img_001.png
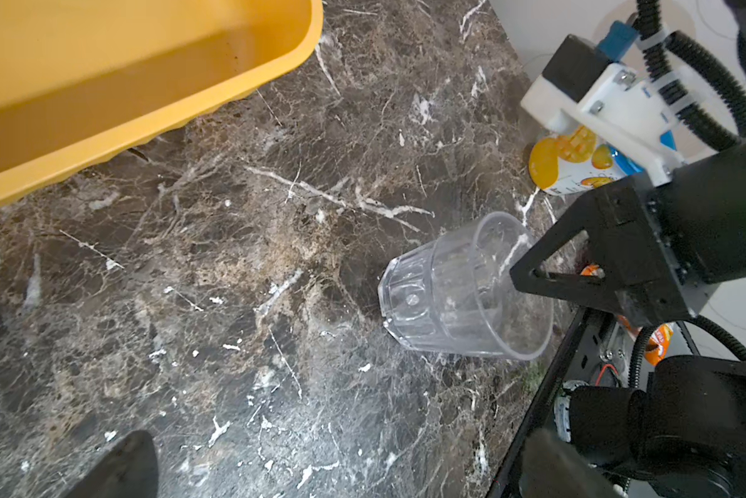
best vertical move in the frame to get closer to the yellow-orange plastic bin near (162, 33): up
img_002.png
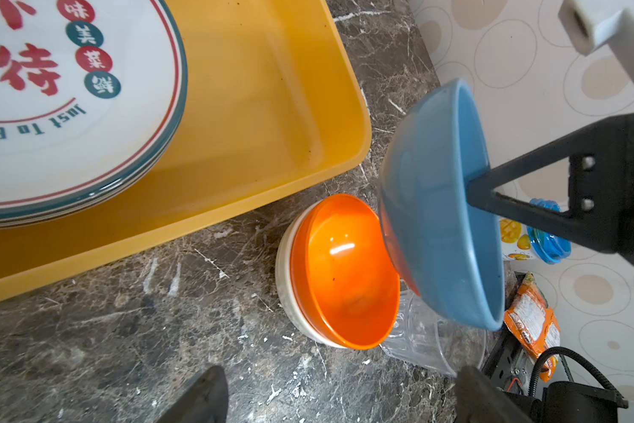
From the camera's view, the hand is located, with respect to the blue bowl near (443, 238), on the left.
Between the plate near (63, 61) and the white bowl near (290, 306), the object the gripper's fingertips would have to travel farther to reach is the plate.
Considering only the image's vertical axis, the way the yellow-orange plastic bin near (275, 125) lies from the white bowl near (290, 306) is up.
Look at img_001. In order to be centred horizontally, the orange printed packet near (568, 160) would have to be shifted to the left.
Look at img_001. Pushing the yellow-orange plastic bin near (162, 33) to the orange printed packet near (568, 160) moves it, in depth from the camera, farther
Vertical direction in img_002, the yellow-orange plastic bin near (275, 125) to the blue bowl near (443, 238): down.
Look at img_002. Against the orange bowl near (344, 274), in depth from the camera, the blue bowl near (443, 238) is closer.
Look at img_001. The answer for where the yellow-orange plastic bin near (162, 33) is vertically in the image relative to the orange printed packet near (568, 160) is up.
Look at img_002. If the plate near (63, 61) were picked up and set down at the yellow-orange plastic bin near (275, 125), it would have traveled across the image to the right.
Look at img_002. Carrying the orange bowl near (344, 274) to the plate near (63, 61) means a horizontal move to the left in the frame.
